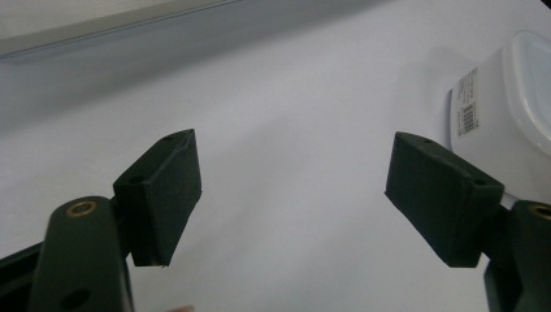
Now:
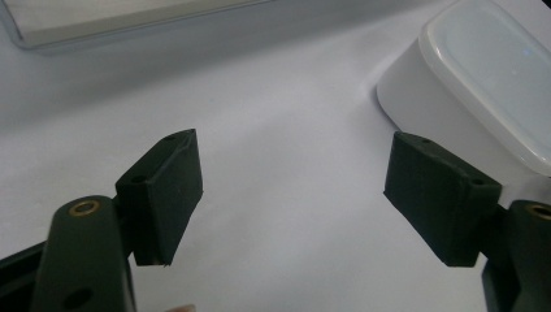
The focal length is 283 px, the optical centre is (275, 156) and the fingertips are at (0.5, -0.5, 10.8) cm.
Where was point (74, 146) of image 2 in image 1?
[63, 149]
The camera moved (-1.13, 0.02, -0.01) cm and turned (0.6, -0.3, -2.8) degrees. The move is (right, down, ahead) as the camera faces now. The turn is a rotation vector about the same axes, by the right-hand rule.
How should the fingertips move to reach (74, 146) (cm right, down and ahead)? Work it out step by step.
Match in image 1: (63, 149)
Lens distortion: small
Corrected for the turn = (63, 149) rotated by (-0.6, 0.3, 2.8) degrees = (66, 142)
Shift in x = 66 - 74 = -8 px, too small to triangulate
Depth ≈ 14.4 cm
Right of the camera = (x - centre x) * depth / focal length = (74 - 275) * 14.4 / 283 = -10.2 cm
Down from the camera = (y - centre y) * depth / focal length = (146 - 156) * 14.4 / 283 = -0.5 cm
From the fingertips = (right, down, depth) - fingertips = (-10.2, -0.5, 14.4) - (0.5, -0.5, 10.8) = (-10.7, 0.0, 3.6) cm
Between the fingers? no
